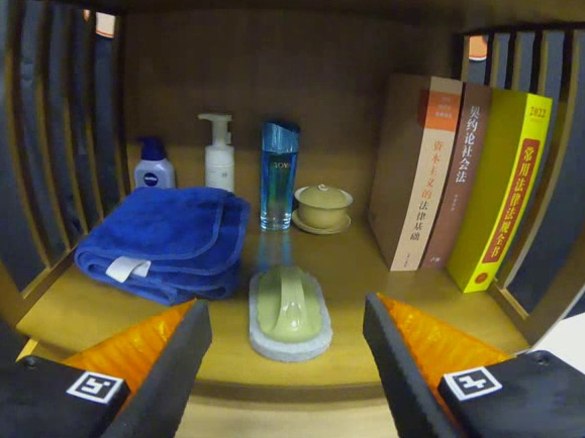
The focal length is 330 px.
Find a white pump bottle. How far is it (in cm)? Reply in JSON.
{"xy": [218, 155], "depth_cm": 48.6}
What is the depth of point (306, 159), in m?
0.535
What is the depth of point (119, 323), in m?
0.280
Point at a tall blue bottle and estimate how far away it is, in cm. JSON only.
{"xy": [281, 133], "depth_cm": 44.9}
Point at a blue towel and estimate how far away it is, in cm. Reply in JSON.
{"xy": [178, 226], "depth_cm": 35.4}
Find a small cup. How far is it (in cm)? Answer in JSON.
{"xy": [321, 199], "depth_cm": 47.1}
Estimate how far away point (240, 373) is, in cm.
24.2
